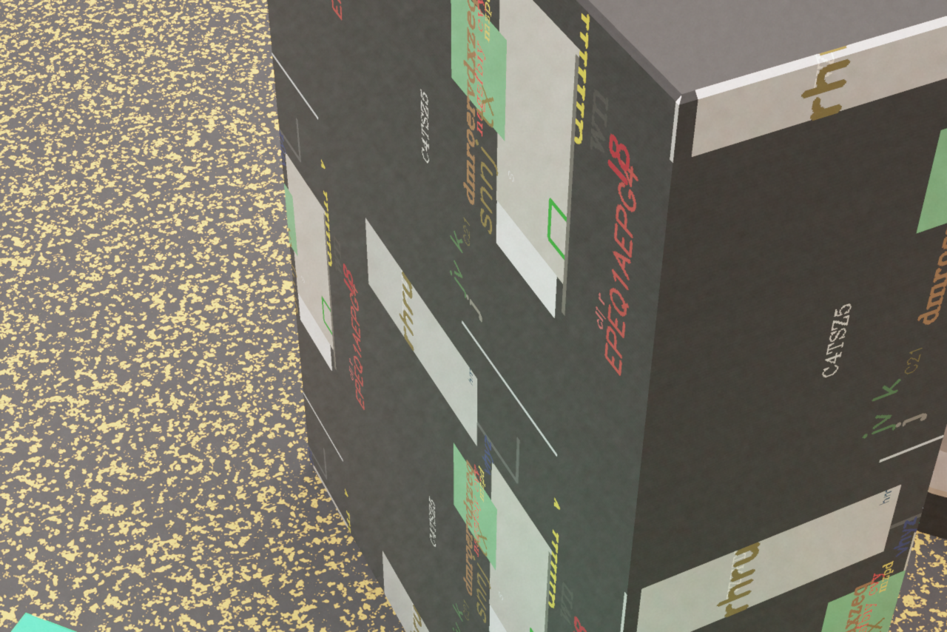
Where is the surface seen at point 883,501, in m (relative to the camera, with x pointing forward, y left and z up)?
(0.280, -0.068, -0.031)

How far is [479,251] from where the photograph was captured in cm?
27.6

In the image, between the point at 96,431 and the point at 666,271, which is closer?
the point at 666,271

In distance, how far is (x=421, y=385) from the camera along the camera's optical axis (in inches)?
12.95

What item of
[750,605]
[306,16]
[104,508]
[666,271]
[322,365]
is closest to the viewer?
[666,271]

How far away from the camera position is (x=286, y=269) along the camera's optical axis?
49.9 cm

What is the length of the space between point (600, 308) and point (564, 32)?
1.59 inches

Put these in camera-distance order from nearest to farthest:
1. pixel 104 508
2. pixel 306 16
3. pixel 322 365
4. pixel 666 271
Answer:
pixel 666 271 → pixel 306 16 → pixel 322 365 → pixel 104 508

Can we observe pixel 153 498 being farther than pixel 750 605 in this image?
Yes

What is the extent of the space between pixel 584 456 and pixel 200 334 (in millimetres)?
238

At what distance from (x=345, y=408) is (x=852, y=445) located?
0.154 metres

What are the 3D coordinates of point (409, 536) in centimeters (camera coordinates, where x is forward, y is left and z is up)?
(37.2, 1.4, -4.9)

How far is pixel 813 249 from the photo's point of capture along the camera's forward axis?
0.748 feet

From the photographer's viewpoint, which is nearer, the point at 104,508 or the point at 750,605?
the point at 750,605

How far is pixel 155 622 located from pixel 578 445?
17.8cm

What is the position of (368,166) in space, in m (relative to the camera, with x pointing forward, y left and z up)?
(0.318, 0.020, 0.028)

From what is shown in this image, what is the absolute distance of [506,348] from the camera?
10.96 inches

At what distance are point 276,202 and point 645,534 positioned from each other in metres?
0.290

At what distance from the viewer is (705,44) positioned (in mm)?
207

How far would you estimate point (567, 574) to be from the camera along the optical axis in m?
0.284

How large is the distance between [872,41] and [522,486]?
0.113m

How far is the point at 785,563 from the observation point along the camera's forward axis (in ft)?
0.912

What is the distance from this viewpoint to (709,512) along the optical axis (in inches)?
10.15
